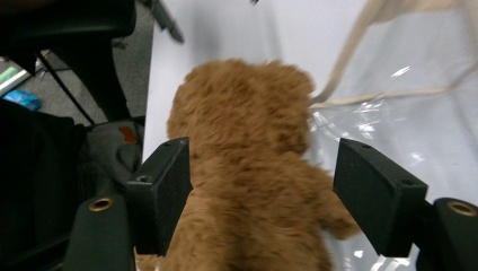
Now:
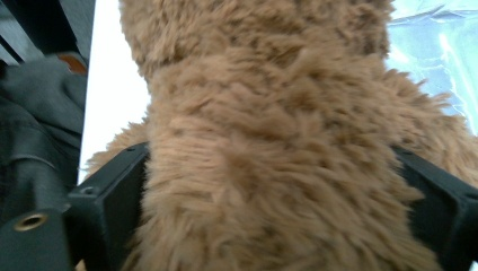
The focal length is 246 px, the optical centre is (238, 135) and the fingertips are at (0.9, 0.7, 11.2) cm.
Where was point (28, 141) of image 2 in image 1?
[103, 188]
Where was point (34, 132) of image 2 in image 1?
[105, 181]
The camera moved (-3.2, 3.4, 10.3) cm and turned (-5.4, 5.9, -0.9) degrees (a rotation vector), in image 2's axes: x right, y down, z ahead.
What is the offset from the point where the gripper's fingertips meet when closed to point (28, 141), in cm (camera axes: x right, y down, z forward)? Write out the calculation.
In image 1: (103, 188)
Lens distortion: small
With the camera's turn undone = (103, 188) rotated by (5.4, -5.9, 0.9) degrees = (70, 164)
Parallax in x = 70 - 28 = 42 px
Pixels from centre = 70 - 238 = -168 px
Depth = (focal length · move right - pixels from centre · move ahead) / parallax = (246 · (-3.2) - (-168) · 10.3) / 42 = (-787.2 - (-1730.4)) / 42 = 943.2 / 42 = 22.5 cm
Right of the camera ≈ -19.4 cm
Down from the camera ≈ 0.6 cm
From the fingertips = (right, down, depth) - fingertips = (-19.4, 0.6, 22.5) - (0.9, 0.7, 11.2) = (-20.3, -0.1, 11.3) cm
Would closing now pinch that exact spot? no
